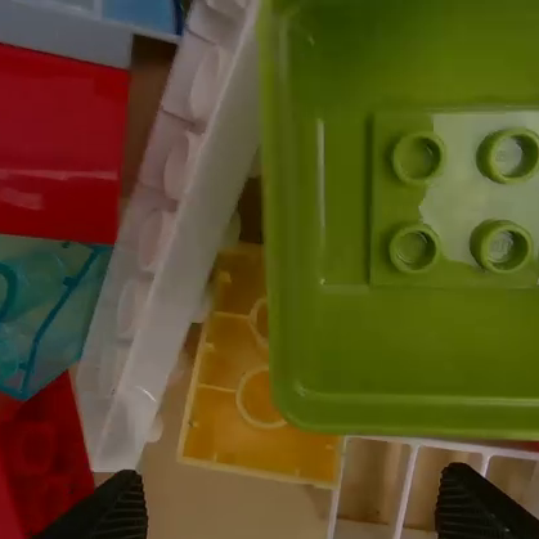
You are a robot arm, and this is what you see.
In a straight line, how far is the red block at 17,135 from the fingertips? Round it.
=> 0.08 m
